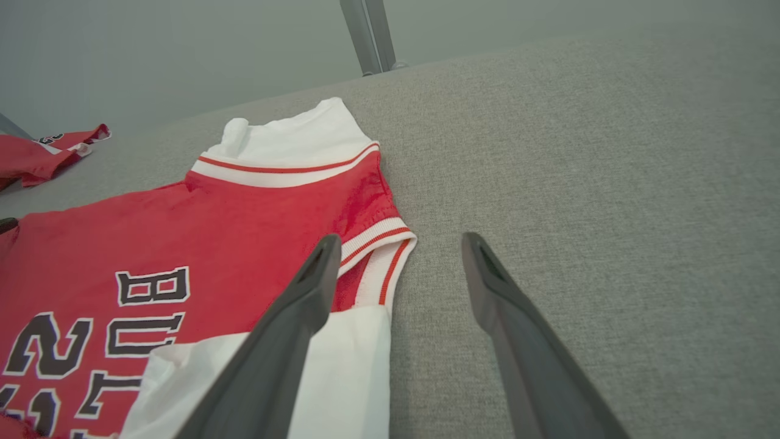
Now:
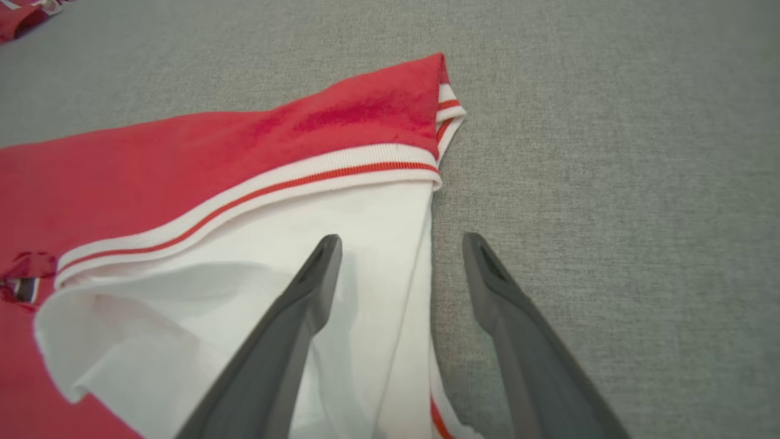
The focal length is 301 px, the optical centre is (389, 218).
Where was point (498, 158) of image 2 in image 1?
[448, 274]
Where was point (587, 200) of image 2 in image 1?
hidden
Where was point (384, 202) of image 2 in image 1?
[349, 328]
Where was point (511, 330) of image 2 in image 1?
on the gripper
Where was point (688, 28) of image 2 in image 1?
[602, 137]
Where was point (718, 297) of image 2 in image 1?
[655, 394]
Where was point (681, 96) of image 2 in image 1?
[600, 201]
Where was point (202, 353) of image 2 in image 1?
out of view
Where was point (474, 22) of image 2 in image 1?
[424, 153]
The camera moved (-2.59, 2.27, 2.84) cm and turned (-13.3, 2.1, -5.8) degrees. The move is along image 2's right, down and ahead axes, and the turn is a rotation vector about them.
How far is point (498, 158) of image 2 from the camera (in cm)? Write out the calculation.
Same point in image 1: (448, 274)
Lens distortion: small
Corrected for the turn = (448, 274) rotated by (13.3, -2.1, 5.8) degrees = (433, 208)
Parallax in x = 433 − 498 = -65 px
Pixels from centre = 433 − 389 = 44 px
Depth = (focal length × move right − pixels from centre × move ahead) / parallax = (301 × (-2.59) − 44 × 2.84) / (-65) = (-779.59 − 124.96) / (-65) = -904.55 / (-65) = 13.9 cm
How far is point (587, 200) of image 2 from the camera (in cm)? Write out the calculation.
Same point in image 1: hidden, so can't triangulate
Estimated depth ≈ 12.5 cm
